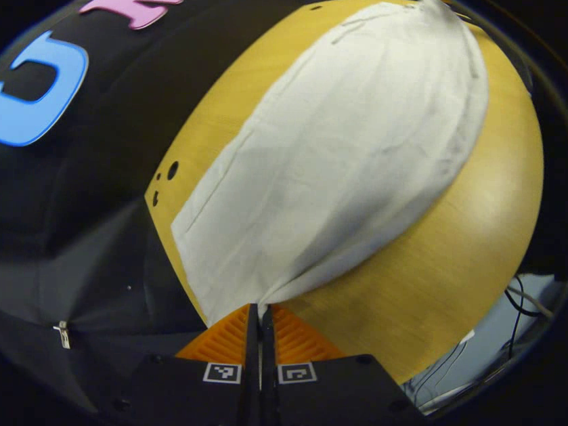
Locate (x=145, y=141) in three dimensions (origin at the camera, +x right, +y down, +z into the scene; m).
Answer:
(-0.394, -0.236, 0.498)

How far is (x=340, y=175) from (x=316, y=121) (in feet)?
0.335

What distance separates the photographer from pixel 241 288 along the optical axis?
237mm

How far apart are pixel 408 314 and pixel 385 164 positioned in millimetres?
150

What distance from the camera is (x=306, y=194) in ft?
0.757

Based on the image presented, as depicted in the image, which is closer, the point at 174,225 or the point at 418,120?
the point at 418,120

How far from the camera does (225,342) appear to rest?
0.297ft

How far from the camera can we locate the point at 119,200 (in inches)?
20.81

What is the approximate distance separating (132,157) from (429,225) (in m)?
0.679

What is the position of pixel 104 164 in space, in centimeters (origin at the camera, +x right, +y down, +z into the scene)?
(-48.1, -15.1, 42.4)

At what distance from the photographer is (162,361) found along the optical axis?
0.198ft

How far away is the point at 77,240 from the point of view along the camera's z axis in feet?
1.314

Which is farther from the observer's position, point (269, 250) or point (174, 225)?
point (174, 225)

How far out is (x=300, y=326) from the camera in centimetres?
11.1

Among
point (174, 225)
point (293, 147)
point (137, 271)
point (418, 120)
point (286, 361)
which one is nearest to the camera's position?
point (286, 361)

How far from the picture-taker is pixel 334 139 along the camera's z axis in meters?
0.230

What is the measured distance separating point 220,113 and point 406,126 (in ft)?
1.433

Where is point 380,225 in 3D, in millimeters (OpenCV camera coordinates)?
(83, 12, 172)

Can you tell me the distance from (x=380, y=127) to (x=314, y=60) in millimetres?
232

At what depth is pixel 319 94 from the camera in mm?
267

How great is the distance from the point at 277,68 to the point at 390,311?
53.1 centimetres

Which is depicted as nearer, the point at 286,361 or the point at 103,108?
the point at 286,361

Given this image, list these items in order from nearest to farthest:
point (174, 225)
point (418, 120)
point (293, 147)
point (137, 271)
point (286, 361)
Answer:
point (286, 361)
point (418, 120)
point (293, 147)
point (174, 225)
point (137, 271)
